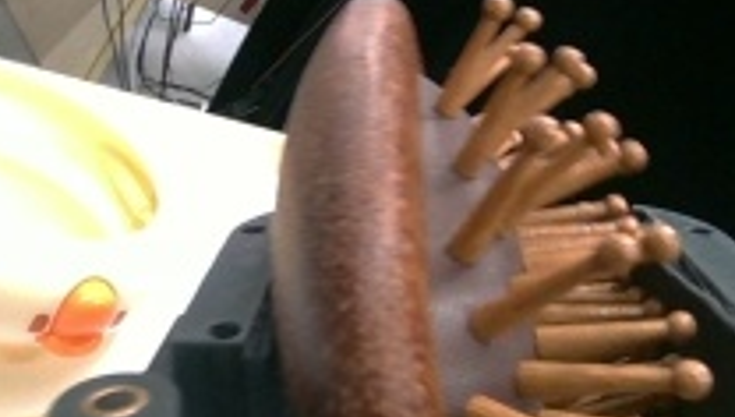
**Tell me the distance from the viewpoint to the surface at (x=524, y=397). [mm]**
about 83 mm

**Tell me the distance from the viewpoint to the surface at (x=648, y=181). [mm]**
about 1272 mm

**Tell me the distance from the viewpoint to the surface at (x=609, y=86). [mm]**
about 1333 mm

